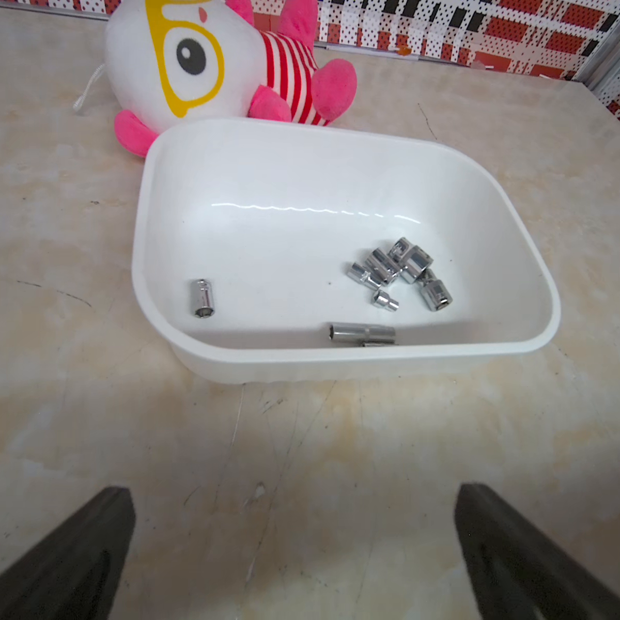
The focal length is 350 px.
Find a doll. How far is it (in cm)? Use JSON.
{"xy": [198, 58], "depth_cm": 24.8}
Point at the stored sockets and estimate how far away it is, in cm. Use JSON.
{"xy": [403, 270], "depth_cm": 27.3}
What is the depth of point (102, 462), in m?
0.179
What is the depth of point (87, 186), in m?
0.265
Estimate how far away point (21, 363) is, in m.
0.195
